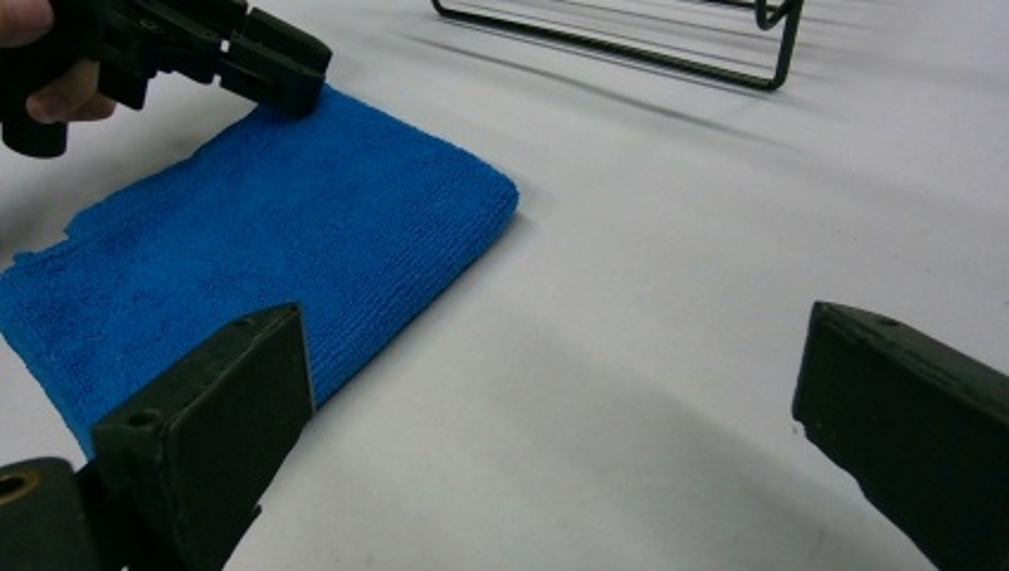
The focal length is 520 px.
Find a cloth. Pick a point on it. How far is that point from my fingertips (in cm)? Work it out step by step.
Where the fingertips would meet: pixel (544, 324), depth ≈ 11.2 cm
Cloth: pixel (327, 210), depth ≈ 20.3 cm
Forward = object depth - fingertip depth = 20.3 - 11.2 = 9.1 cm
Right of the fingertips ≈ -7.8 cm
Down from the fingertips ≈ -3.8 cm
Total distance = sqrt(forward^2 + right^2 + down^2) = sqrt(9.1^2 + (-7.8)^2 + (-3.8)^2) = 12.6 cm
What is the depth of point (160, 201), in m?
0.230
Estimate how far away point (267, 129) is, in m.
0.244
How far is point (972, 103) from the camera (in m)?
0.171
